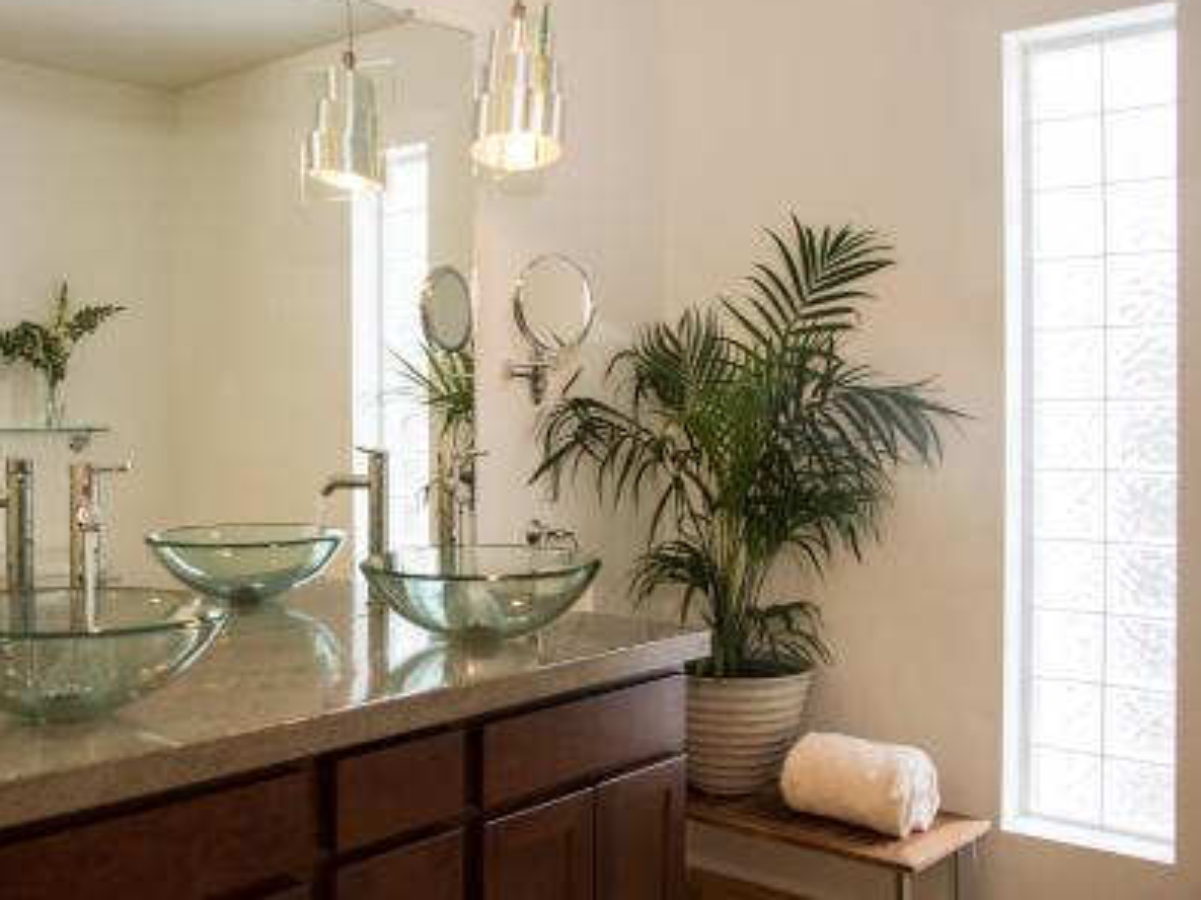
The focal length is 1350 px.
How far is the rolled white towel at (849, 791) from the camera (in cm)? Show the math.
Endpoints: (783, 761), (941, 802)
Real size ≈ 35.6 cm
Apparent size = √((941 − 783)² + (802 − 761)²) = 163 px
Depth = focal length × real size ÷ apparent size = 1350 × 35.6 ÷ 163 = 294.8 cm
